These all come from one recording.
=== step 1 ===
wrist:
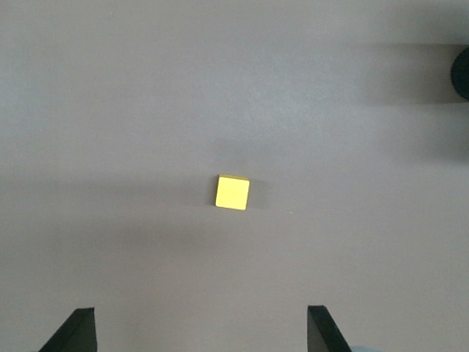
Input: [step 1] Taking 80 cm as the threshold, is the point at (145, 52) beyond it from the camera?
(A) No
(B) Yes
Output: (A)
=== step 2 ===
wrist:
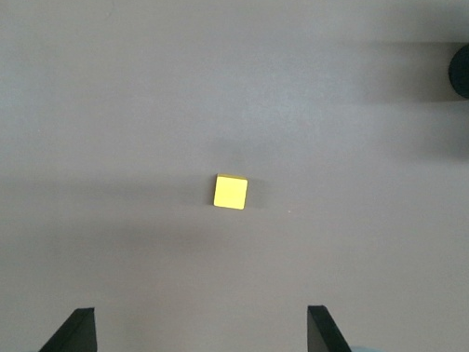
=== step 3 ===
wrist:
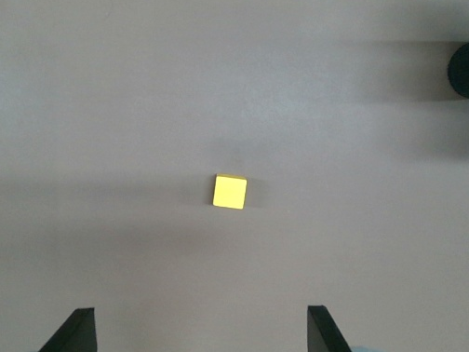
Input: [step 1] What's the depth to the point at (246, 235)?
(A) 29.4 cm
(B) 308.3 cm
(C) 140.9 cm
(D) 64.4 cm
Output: (D)
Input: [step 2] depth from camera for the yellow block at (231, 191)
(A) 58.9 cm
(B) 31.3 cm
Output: (A)
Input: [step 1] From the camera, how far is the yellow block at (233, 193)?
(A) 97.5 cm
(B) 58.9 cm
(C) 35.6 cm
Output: (B)
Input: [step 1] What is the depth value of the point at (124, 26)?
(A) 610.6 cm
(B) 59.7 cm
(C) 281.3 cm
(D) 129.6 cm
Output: (B)
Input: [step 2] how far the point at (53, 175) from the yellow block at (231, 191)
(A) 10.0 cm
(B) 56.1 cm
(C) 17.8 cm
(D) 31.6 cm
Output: (D)
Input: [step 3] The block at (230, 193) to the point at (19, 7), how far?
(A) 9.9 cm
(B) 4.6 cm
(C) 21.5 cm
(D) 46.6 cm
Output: (D)
